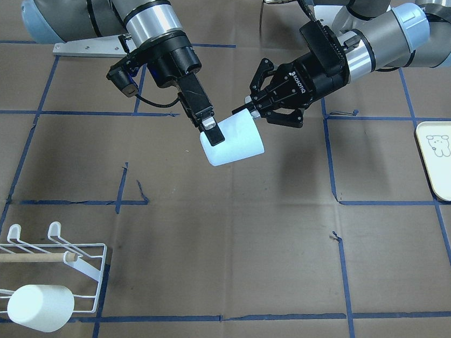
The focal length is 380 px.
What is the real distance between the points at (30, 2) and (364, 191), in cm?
75.3
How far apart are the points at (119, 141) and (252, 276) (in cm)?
45.4
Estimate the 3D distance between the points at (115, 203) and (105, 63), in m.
0.44
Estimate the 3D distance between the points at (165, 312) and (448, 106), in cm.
87.1
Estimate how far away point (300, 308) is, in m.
0.75
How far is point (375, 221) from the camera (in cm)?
84.7
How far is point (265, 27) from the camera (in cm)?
113.2
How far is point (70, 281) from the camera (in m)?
0.75
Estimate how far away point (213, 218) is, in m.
0.83
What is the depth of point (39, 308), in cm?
58.5
